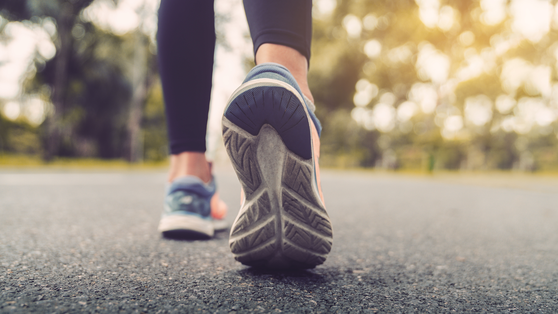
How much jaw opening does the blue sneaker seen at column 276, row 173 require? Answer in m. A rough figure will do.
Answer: 0.09 meters.
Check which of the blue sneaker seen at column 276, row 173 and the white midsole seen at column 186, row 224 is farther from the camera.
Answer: The white midsole.
